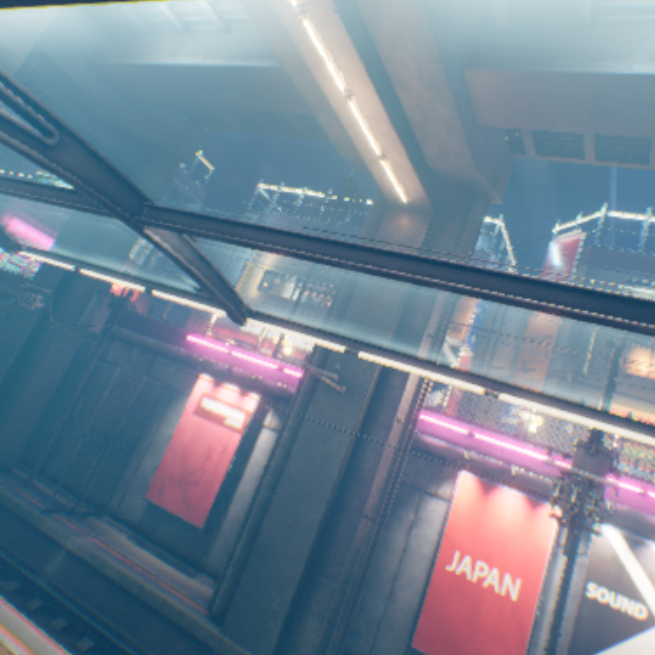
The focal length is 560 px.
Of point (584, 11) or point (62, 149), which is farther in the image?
point (584, 11)

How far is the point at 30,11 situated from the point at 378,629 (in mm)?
18604

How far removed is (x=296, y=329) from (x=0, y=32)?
11.1 m

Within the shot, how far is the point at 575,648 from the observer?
44.4 ft

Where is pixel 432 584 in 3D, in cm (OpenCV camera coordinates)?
(275, 648, 1524)

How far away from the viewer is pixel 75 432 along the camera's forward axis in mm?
22942

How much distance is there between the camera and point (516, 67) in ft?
38.6

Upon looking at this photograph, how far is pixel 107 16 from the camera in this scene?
1863cm

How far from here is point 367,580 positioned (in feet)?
54.5

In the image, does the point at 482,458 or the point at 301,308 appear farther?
the point at 301,308

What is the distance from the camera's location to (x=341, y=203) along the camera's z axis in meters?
23.1

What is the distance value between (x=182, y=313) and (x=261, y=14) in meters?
44.9

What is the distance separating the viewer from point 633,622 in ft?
43.4

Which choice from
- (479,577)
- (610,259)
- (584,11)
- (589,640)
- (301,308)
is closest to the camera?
(584,11)

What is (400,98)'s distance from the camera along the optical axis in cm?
1294

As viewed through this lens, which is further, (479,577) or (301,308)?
(301,308)

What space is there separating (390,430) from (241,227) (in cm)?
982

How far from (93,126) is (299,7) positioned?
14296 millimetres

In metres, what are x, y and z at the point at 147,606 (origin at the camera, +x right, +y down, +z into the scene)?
(-4.68, 7.21, 16.08)

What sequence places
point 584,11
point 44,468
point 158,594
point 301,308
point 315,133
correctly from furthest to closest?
point 301,308, point 44,468, point 315,133, point 158,594, point 584,11

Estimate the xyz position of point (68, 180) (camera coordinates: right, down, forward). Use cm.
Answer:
(-311, -181, 675)

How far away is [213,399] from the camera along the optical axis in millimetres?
19997

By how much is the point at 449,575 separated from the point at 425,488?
236 cm
